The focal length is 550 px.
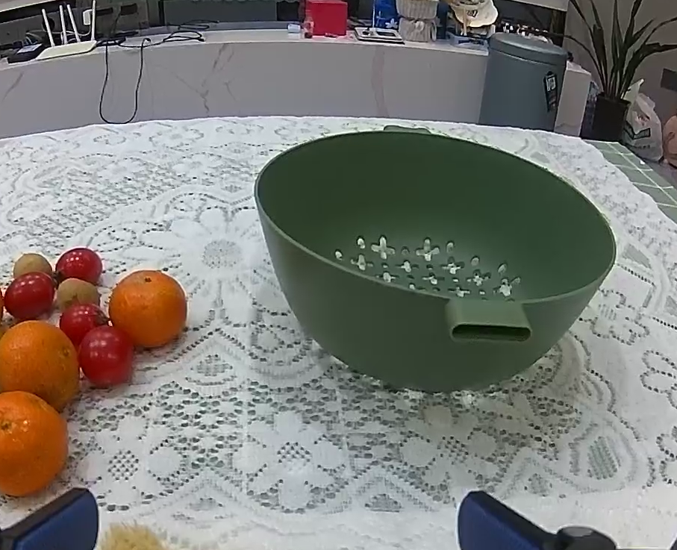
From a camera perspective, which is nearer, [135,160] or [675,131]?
[135,160]

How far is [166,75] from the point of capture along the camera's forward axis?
1680mm

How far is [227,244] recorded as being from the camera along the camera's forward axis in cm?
39.9

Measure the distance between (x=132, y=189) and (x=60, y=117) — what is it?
1501 millimetres

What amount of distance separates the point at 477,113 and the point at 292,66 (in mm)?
642

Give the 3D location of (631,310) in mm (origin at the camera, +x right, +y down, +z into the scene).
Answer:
(215, 19, 370)

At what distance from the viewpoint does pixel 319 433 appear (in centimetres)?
26.2

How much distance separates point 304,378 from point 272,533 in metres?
0.10

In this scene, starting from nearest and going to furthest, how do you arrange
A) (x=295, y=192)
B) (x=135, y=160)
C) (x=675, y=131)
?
(x=295, y=192) < (x=135, y=160) < (x=675, y=131)

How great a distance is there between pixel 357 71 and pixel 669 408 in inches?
64.69

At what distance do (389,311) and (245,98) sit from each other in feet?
5.50

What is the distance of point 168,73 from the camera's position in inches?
66.07

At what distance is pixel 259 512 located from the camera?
0.22m

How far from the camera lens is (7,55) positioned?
67.04 inches

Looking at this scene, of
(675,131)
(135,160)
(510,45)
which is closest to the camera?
(135,160)

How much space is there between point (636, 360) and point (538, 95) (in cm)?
145.2

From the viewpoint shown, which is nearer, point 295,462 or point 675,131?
point 295,462

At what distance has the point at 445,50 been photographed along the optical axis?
173.0 cm

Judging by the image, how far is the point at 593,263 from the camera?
294 mm

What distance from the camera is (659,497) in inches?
9.24

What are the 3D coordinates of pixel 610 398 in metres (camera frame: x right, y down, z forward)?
(0.160, 0.066, 0.293)

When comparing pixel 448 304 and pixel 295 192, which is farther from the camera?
pixel 295 192

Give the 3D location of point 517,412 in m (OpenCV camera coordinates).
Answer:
(0.096, 0.069, 0.280)
